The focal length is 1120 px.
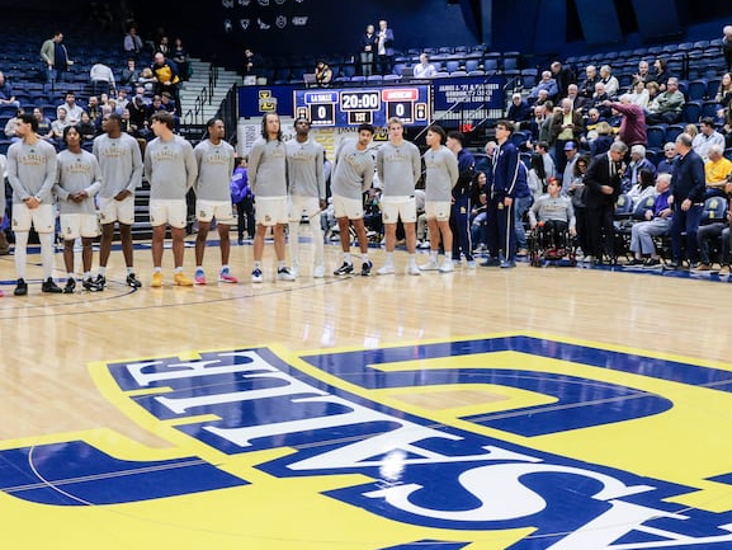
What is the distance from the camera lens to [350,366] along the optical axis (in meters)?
6.83

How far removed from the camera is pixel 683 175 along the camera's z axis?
1231cm

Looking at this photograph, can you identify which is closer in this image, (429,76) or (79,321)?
(79,321)

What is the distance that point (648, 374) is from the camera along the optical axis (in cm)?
650

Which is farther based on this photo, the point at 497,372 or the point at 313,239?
the point at 313,239

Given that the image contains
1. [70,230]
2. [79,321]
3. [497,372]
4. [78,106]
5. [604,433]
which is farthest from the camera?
[78,106]

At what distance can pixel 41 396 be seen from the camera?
5.97m

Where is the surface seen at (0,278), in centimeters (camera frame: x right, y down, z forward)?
(-400, 5, 1255)

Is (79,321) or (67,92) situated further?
(67,92)

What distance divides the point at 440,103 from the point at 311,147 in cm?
1012

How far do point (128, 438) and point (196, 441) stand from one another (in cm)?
31

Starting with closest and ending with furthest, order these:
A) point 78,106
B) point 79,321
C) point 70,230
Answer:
point 79,321, point 70,230, point 78,106

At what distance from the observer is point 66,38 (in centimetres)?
2663

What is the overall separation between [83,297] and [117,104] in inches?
389

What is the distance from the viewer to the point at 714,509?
3.89 m

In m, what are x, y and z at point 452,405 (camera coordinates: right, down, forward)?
(0.44, 0.67, 5.70)

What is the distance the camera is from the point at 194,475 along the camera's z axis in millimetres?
4461

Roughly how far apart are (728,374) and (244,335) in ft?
11.1

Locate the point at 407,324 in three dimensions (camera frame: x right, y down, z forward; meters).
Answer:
(0.32, 0.38, 8.53)

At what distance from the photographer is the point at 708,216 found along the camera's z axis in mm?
12470

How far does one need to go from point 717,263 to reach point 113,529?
10242 mm

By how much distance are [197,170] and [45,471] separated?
21.9 feet

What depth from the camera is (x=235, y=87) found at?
2392 centimetres
